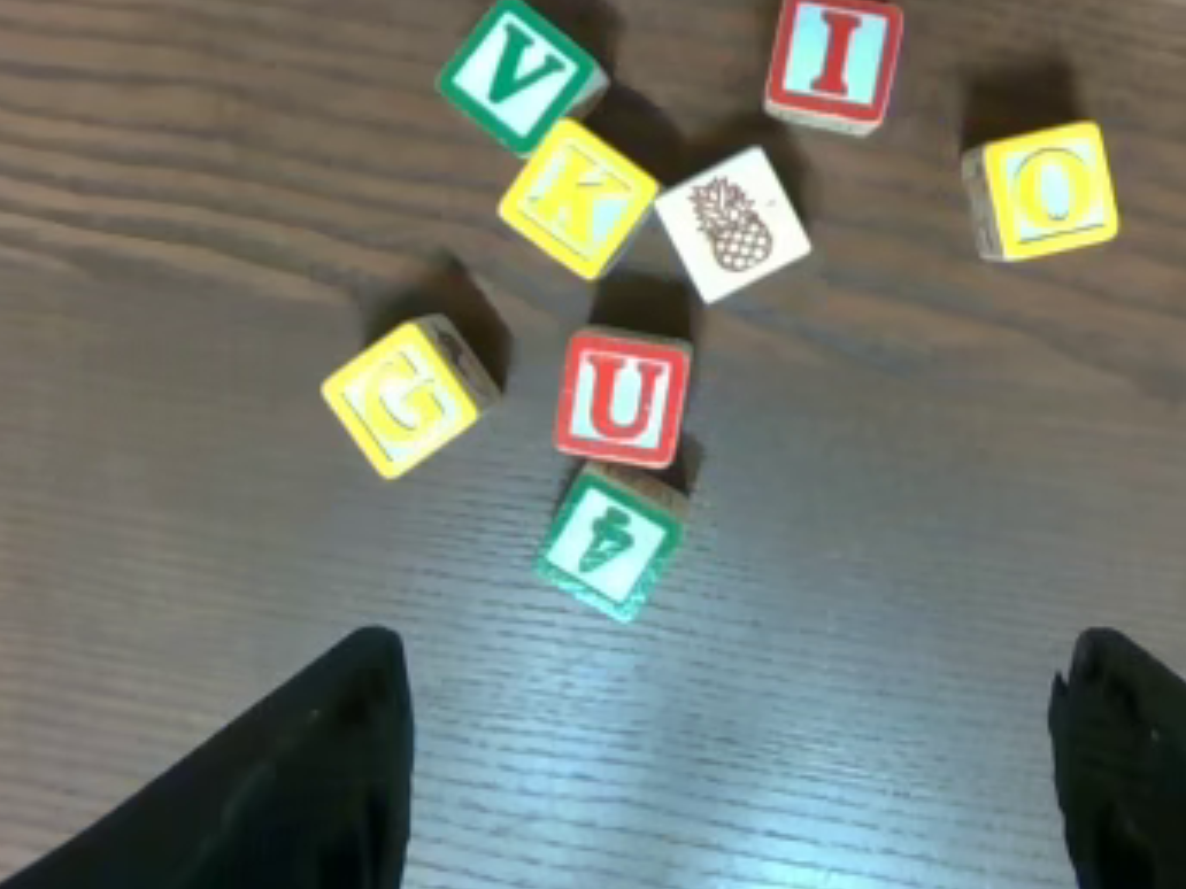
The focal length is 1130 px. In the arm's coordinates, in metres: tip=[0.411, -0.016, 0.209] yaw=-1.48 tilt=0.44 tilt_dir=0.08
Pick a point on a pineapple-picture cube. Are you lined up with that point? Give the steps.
Pineapple-picture cube: at (729, 215)
Where the gripper would land: (716, 405)
Error right in the picture ≈ 0.003 m
Error up in the picture ≈ 0.050 m
Picture right, in the arm's axes = (cos(yaw), sin(yaw)) = (cos(-1.48), sin(-1.48)) = (0.091, -0.996)
Picture up, in the arm's axes = (-sin(yaw), cos(yaw)) = (0.996, 0.091)
Move = error right × picture right + error up × picture up = 0.003 × (0.091, -0.996) + 0.050 × (0.996, 0.091) = (0.050, 0.002) m
Goal = tip + move = (0.411, -0.016) + (0.050, 0.002) = (0.461, -0.014) m
Length of the move = √(0.050² + 0.002²) = 0.050 m
Lined up (within 0.02 m)? 0.050 ≥ 0.02, so no
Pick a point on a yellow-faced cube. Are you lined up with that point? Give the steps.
Yellow-faced cube: at (1036, 177)
Where the gripper would land: (716, 405)
Error right in the picture ≈ 0.078 m
Error up in the picture ≈ 0.060 m
Picture right, in the arm's axes = (cos(yaw), sin(yaw)) = (cos(-1.48), sin(-1.48)) = (0.091, -0.996)
Picture up, in the arm's axes = (-sin(yaw), cos(yaw)) = (0.996, 0.091)
Move = error right × picture right + error up × picture up = 0.078 × (0.091, -0.996) + 0.060 × (0.996, 0.091) = (0.067, -0.072) m
Goal = tip + move = (0.411, -0.016) + (0.067, -0.072) = (0.478, -0.088) m
Length of the move = √(0.067² + (-0.072)²) = 0.098 m
Lined up (within 0.02 m)? 0.098 ≥ 0.02, so no
